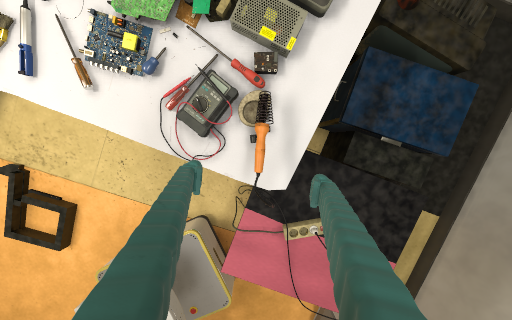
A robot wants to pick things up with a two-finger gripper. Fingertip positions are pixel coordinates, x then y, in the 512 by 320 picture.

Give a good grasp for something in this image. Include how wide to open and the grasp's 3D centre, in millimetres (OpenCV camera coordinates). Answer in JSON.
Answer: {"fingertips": [[145, 58], [164, 70]], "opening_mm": 55, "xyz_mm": [-264, -249, 494]}

